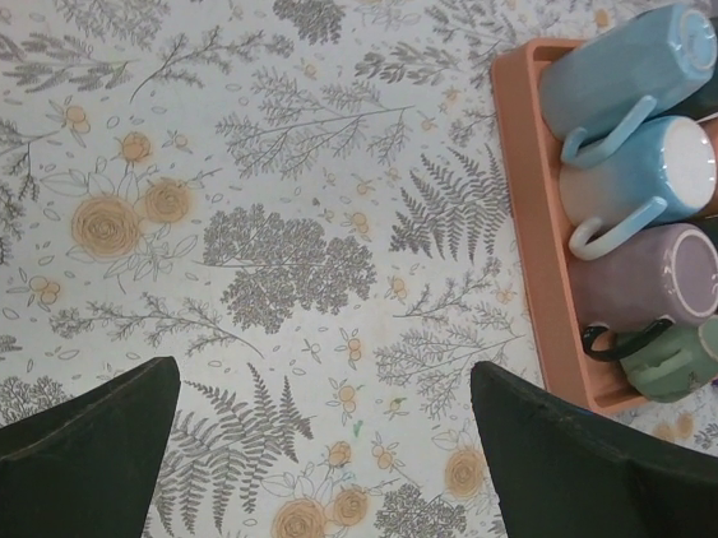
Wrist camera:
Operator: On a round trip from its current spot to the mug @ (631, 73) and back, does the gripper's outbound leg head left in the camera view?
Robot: no
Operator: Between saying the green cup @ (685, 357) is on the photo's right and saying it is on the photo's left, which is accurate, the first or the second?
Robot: the first
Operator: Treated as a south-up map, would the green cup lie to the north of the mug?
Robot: yes
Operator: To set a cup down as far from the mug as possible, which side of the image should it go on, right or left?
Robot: left
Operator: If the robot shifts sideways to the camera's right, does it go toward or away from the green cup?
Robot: toward
